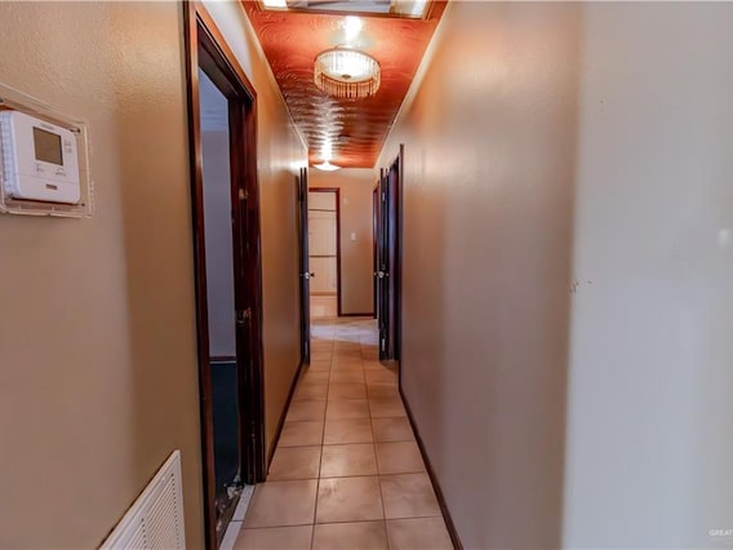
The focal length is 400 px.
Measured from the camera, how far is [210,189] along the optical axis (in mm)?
4028

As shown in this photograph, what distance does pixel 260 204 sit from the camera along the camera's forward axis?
2.10 meters

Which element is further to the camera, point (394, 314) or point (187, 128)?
point (394, 314)

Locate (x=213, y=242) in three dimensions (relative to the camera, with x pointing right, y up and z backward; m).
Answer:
(-1.55, 0.34, -4.04)

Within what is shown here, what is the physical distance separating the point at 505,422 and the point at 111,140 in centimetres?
121

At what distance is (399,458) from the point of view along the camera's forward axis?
2389 millimetres

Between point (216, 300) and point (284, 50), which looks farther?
point (216, 300)

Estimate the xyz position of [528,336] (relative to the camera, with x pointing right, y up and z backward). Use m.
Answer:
(0.41, -0.16, -1.00)

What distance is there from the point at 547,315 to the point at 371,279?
552cm

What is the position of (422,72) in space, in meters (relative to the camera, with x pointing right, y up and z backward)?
(0.33, 1.18, -2.30)

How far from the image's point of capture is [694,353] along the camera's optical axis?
569mm

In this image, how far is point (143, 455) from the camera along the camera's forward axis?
910 millimetres

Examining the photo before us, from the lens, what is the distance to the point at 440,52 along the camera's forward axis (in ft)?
6.10

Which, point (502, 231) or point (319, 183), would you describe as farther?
point (319, 183)

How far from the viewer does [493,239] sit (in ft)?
4.05

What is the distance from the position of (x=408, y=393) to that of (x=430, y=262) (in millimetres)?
1252

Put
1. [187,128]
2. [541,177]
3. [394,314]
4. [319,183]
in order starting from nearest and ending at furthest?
[541,177]
[187,128]
[394,314]
[319,183]

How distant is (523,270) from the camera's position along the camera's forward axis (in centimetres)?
103

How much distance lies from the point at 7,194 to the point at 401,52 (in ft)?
6.92

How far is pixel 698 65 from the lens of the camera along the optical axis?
0.54 metres

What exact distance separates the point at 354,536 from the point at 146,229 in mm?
1600

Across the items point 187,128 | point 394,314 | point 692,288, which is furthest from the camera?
point 394,314

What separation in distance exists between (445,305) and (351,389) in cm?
189
